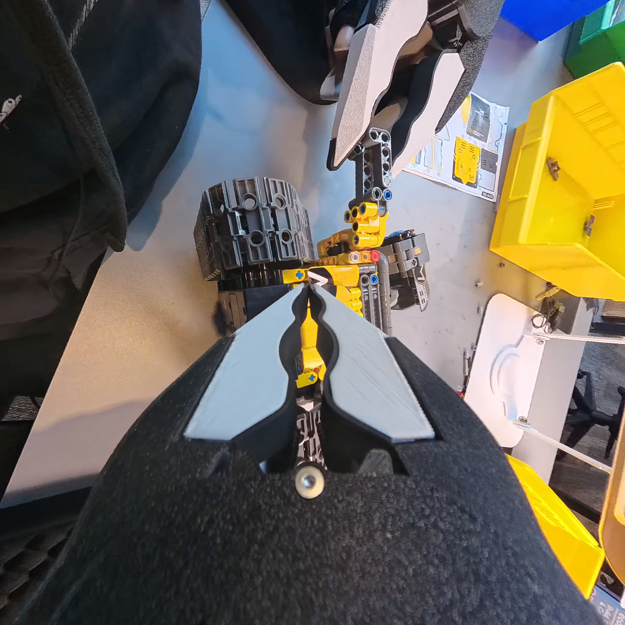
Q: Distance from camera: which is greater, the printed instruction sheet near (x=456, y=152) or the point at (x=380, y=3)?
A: the printed instruction sheet near (x=456, y=152)
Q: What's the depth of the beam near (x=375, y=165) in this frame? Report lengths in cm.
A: 15.6 cm
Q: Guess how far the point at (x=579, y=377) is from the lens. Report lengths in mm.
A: 1787 mm
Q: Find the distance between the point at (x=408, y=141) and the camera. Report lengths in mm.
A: 165 mm
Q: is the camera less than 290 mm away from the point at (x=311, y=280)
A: yes
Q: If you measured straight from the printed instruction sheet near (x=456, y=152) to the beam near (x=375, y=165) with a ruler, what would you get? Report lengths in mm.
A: 263 mm
